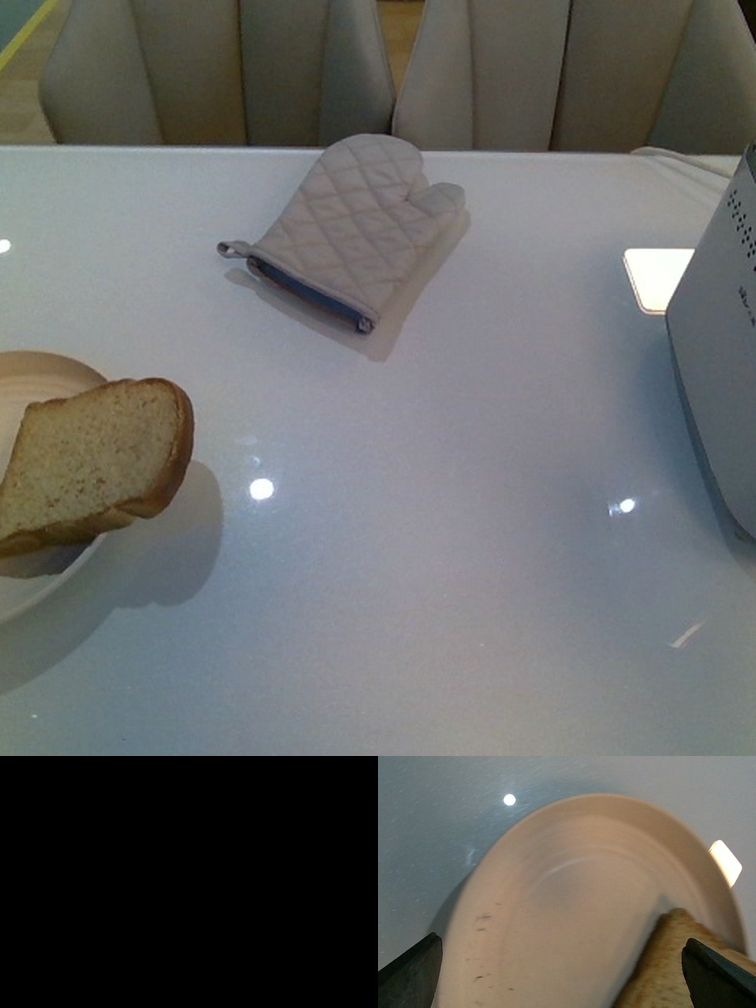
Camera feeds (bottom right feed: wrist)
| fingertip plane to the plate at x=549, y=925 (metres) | 0.07 |
